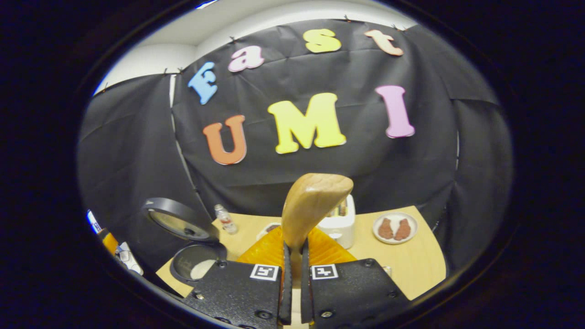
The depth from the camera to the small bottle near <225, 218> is 609 millimeters.
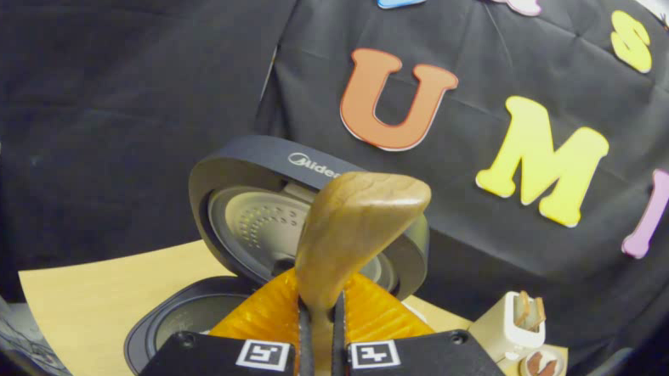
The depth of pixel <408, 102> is 720 millimeters.
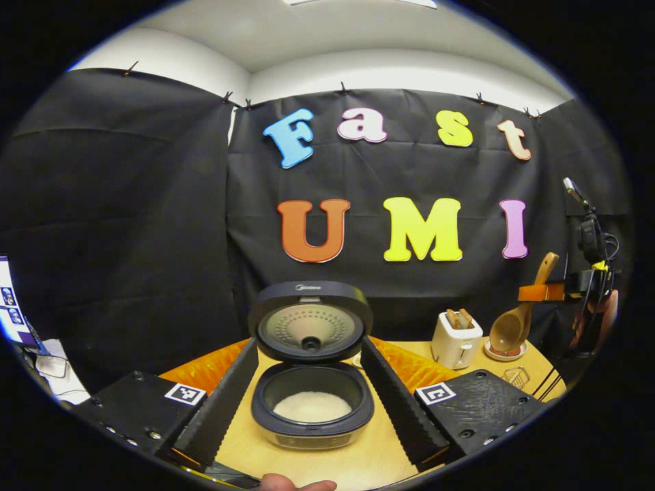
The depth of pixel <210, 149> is 822 millimeters.
